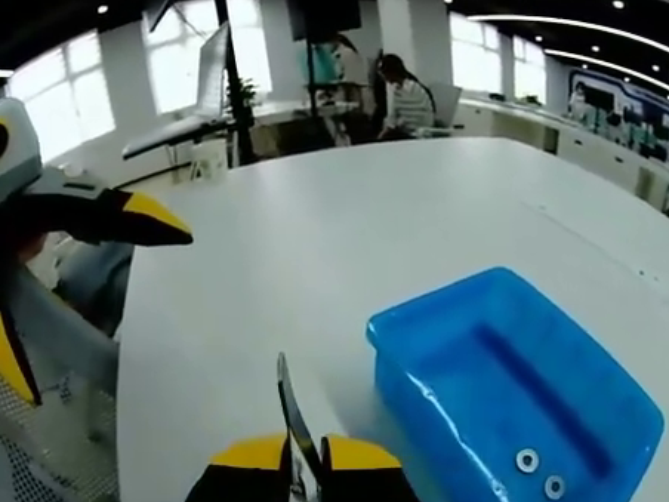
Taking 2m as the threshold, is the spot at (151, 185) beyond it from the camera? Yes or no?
Yes
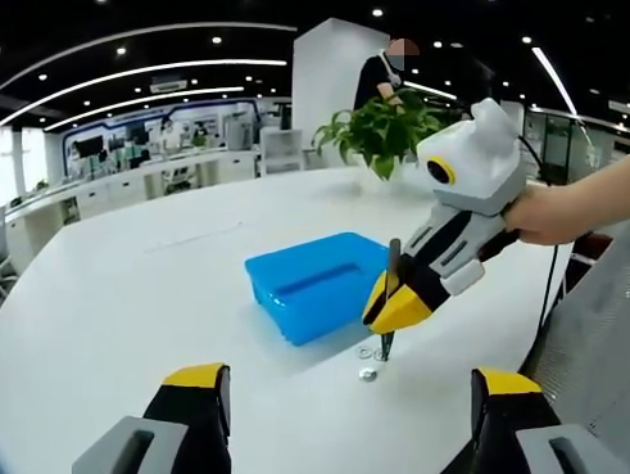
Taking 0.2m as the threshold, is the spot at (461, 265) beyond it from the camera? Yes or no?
No
